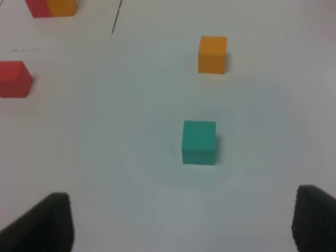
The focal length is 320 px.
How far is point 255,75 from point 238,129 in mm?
110

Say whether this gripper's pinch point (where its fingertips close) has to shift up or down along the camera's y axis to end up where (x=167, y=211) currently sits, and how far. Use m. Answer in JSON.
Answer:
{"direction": "down", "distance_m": 0.071}

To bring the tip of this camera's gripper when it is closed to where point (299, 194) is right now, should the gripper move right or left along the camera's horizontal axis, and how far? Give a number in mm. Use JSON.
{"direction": "right", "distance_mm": 42}

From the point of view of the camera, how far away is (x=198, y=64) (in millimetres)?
495

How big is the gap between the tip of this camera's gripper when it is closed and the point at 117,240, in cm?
26.7

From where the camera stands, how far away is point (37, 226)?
92mm

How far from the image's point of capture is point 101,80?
51.6 centimetres

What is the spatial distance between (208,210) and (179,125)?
13.0 centimetres

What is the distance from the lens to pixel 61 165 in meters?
0.424

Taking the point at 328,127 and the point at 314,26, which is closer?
the point at 328,127

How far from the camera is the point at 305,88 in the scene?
1.569 ft

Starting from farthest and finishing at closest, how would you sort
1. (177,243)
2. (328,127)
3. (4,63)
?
(4,63) > (328,127) > (177,243)

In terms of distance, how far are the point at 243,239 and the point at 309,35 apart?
1.229 feet

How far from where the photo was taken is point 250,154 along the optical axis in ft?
1.366

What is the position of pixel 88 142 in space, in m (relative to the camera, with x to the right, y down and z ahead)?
(-0.111, 0.022, 0.444)

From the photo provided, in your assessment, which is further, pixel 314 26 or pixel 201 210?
pixel 314 26

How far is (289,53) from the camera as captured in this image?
20.66 inches

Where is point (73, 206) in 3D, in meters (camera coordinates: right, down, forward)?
(-0.033, 0.028, 0.112)

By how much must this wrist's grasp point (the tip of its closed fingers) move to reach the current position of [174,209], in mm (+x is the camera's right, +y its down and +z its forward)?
(4, 69, 259)

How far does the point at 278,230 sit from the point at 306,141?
130mm

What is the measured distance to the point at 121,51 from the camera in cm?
55.5

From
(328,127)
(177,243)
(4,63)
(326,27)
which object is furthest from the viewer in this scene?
(326,27)

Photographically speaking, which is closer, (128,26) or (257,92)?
(257,92)

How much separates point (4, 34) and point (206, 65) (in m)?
0.387

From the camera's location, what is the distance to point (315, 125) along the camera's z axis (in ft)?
1.436

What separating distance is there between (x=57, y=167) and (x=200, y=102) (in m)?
0.219

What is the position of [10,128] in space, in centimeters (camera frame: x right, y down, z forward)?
(-22.8, 0.3, 46.5)
